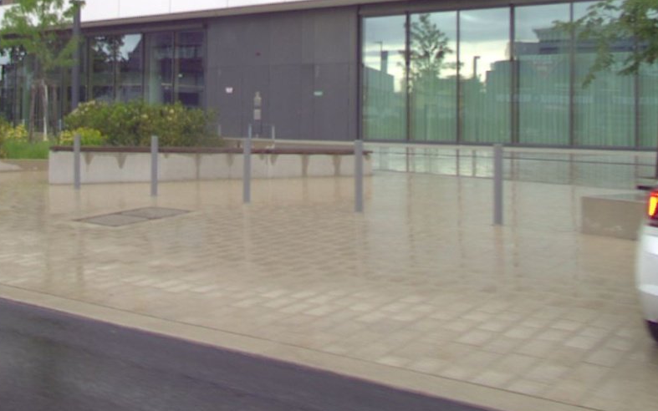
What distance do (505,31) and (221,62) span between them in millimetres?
10222

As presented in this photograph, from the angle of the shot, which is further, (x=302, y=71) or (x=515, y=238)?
(x=302, y=71)

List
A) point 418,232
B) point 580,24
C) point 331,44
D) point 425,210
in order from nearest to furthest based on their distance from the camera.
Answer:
point 418,232, point 425,210, point 580,24, point 331,44

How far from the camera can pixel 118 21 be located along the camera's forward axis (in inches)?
1222

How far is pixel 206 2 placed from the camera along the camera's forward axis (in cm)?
2871

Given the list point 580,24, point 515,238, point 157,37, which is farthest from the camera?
point 157,37

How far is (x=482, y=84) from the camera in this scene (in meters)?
26.0

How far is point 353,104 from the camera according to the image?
1104 inches

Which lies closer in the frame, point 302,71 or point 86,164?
point 86,164

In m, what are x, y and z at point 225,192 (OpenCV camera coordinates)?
(-1.88, -0.21, 15.18)

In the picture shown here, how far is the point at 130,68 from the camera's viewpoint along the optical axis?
57565mm

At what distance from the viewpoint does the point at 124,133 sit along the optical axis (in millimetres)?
19130

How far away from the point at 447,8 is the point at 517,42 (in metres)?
2.28

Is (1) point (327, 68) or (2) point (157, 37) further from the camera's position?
(2) point (157, 37)

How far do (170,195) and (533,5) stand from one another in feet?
48.8

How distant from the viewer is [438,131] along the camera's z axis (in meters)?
37.0

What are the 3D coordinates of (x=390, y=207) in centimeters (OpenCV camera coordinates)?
(80, 1, 1175)

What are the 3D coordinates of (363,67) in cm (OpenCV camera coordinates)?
(111, -439, 2761)

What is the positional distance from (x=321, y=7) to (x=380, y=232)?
19121 millimetres

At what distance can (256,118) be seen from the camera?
29881 mm

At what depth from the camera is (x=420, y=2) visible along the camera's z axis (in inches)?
1041

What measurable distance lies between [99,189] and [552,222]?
7.79 m

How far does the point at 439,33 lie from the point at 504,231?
99.9 ft
